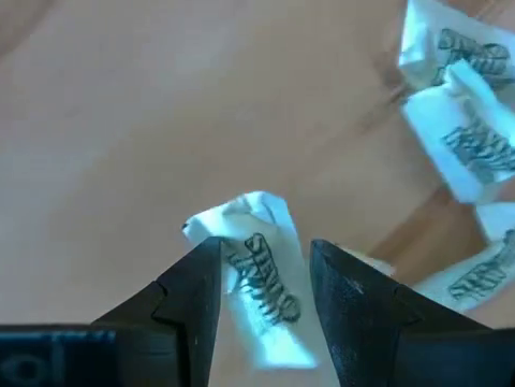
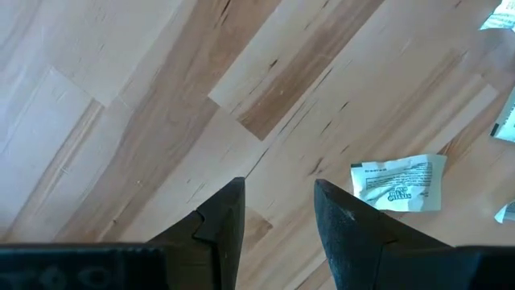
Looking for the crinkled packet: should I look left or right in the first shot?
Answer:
Right
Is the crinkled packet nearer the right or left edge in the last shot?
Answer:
Right
